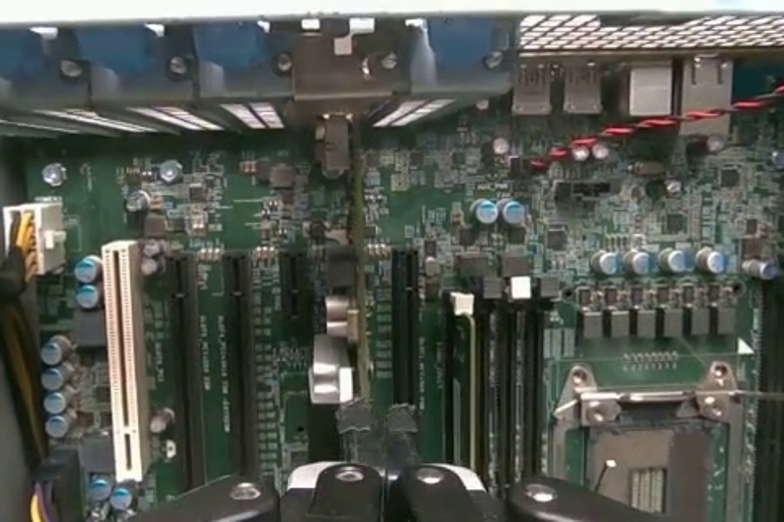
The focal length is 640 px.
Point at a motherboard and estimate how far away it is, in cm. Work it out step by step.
Pixel: (472, 274)
Edge pixels: (38, 295), (766, 318)
Size in pixels = sqrt((766 - 38)^2 + (318 - 295)^2) = 728 px
Actual size: about 27.7 cm
Depth = focal length * actual size / size in pixels = 640 * 27.7 / 728 = 24.4 cm
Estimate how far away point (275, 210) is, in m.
0.235
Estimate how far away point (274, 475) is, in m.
0.245
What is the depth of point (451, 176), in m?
0.236
